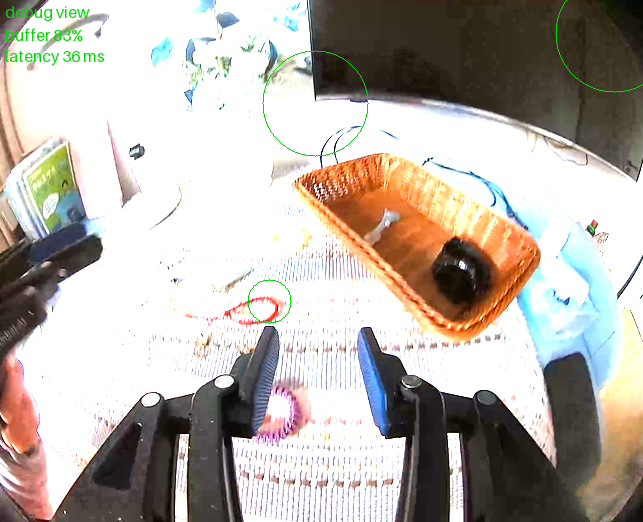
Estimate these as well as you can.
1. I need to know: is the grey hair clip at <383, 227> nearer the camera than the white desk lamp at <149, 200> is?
yes
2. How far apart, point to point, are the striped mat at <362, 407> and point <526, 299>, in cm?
22.5 cm
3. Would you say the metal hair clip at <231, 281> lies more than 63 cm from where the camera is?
no
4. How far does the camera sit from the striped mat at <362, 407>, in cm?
Estimated at 19.0 cm.
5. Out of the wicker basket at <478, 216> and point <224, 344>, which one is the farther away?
the wicker basket at <478, 216>
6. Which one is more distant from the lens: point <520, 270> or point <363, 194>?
Point <363, 194> is further away.
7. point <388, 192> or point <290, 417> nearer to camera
That's point <290, 417>.
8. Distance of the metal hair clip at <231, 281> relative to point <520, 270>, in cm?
Somewhere around 32.3 cm.
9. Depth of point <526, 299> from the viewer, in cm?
Roughly 22.6 cm.
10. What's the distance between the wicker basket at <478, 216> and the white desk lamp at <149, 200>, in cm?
About 61.0 cm.
